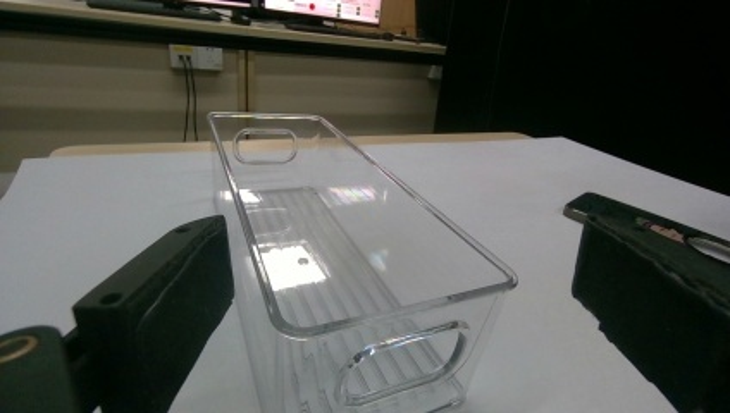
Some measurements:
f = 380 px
> If you measured straight from pixel (243, 148) to pixel (293, 21) with a ruler, what would you get, in cm? Just the number.
168.7
> What's the camera depth reading for pixel (243, 148), in cm? Just the number.
34.7
> For the log: distance between pixel (117, 69) and pixel (460, 43), in cm? Just the number.
121.8
> what's the gap in depth from pixel (229, 159) to pixel (460, 43)
(Unit: cm) Just the number.
109.0
